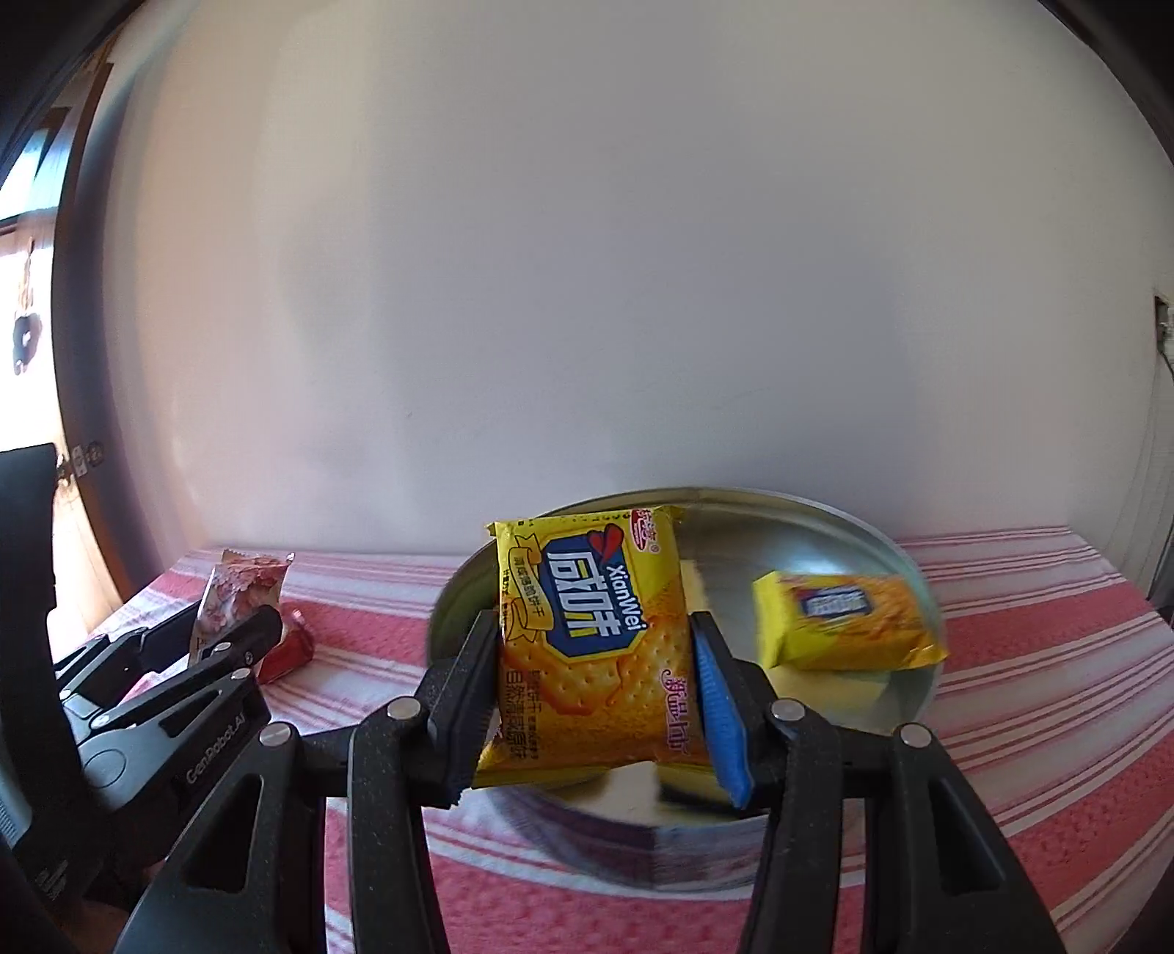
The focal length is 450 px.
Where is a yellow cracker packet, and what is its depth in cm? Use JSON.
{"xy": [596, 684], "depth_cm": 9.8}
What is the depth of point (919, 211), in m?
0.247
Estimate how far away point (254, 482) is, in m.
0.467
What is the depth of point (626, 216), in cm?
30.2
